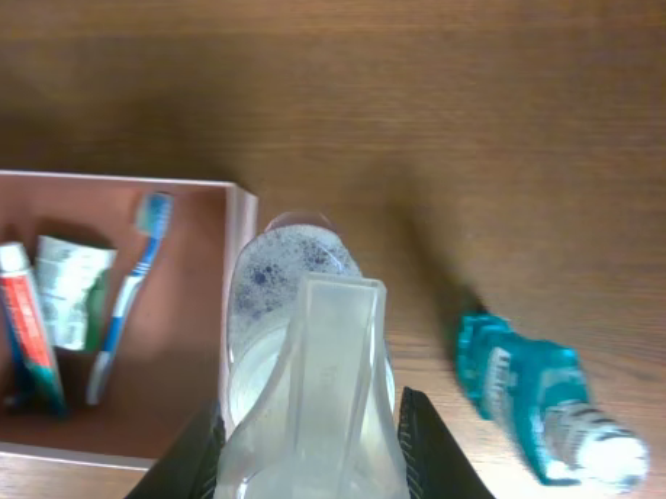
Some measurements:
Using depth, how far is the point at column 624, row 435 from the point at column 333, row 125?
Answer:
11.0 in
Depth estimate for the point at column 456, row 134, please.
Answer:
15.2 in
What's the depth of the point at column 333, row 125 in this frame?
Answer:
15.1 in
Depth of the point at column 338, row 477 from the viewer?
Answer:
3.0 in
How far into the scene is the point at column 100, row 90, counting from the camera?
Answer:
15.0 in
Is the point at column 624, row 435 out past 14 in from the camera? (Y/N)
Answer:
N
